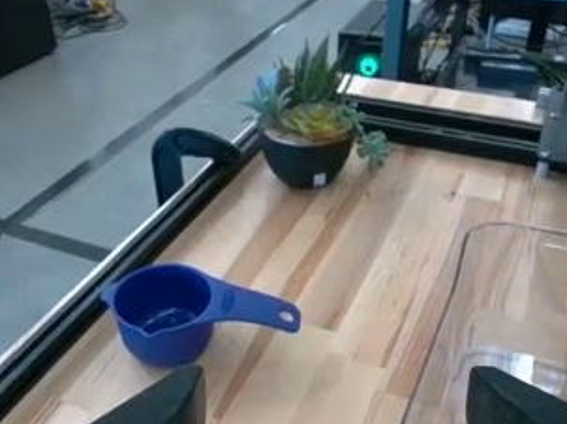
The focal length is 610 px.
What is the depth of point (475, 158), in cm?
69.8
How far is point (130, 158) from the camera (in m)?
2.62
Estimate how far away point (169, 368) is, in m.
0.45
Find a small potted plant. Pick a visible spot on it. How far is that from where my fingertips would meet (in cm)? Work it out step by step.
Where the fingertips would meet: at (346, 396), depth ≈ 11.0 cm
Small potted plant: at (308, 119), depth ≈ 61.0 cm
Forward = object depth - fingertip depth = 61.0 - 11.0 = 50.0 cm
Right of the fingertips ≈ 0.9 cm
Down from the fingertips ≈ -19.1 cm
Distance = √(forward² + right² + down²) = √(50.0² + 0.9² + (-19.1)²) = 53.5 cm
